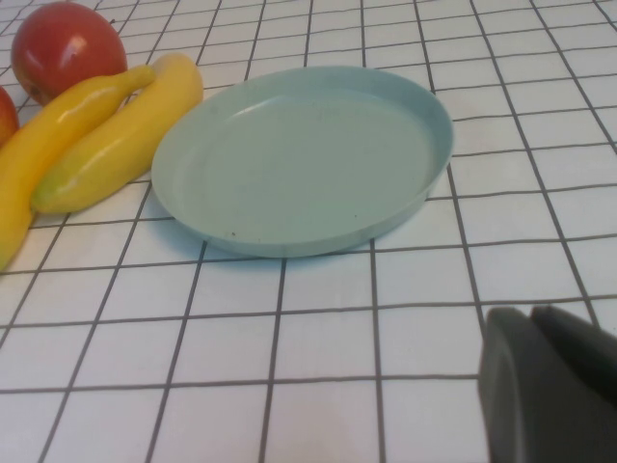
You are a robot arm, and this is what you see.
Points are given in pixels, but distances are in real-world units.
Going straight from the spot at pixel [106, 280] to the spot at pixel [600, 359] covers 0.279 m.
In this image, the depth of the spot at pixel [434, 410] is roughly 0.243 m.
The spot at pixel [106, 280] sits 0.323 m from the camera.
